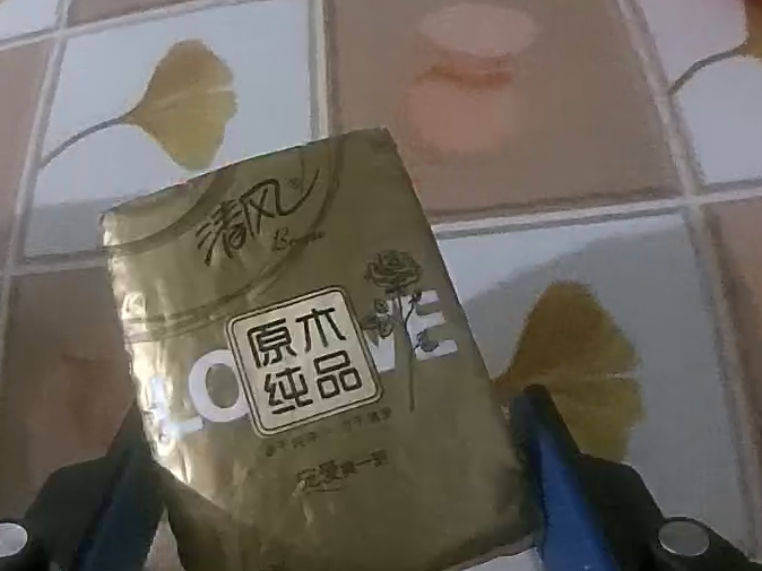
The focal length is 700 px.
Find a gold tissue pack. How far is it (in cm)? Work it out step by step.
Position in the image: (321, 416)
Opposite edges: (145, 427), (467, 328)
Size in pixels = √((467 - 145)² + (427 - 328)²) = 337 px
Physical size ≈ 5.4 cm
Depth = focal length · physical size / size in pixels = 700 · 5.4 / 337 = 11.2 cm
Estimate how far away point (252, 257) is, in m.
0.112
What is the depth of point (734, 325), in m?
0.175
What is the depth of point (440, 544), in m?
0.098
